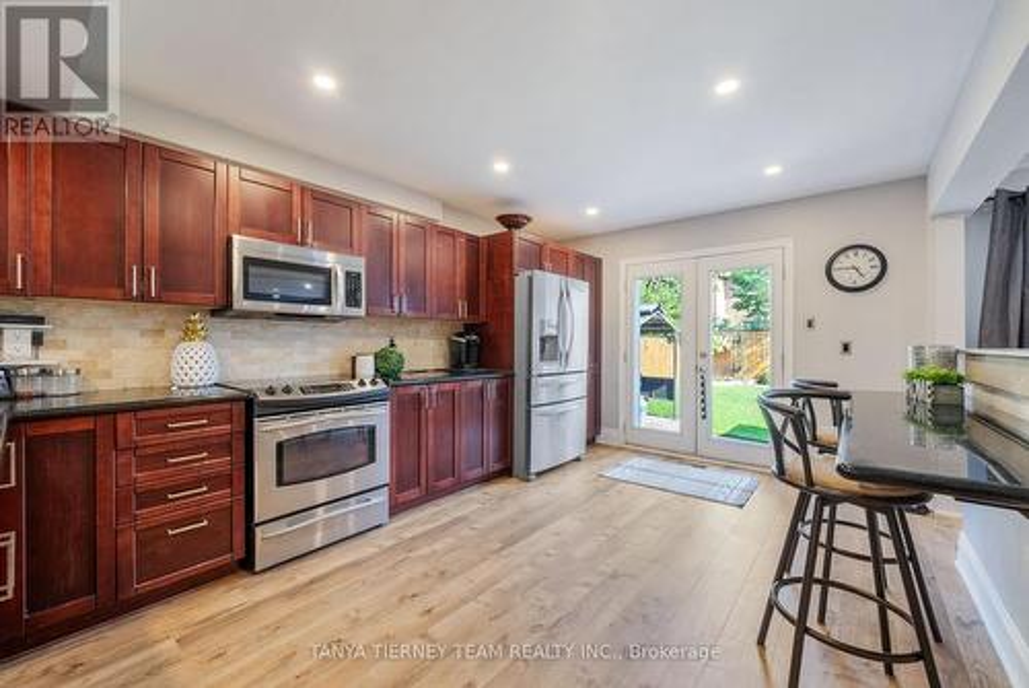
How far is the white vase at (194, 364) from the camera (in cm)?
255.5
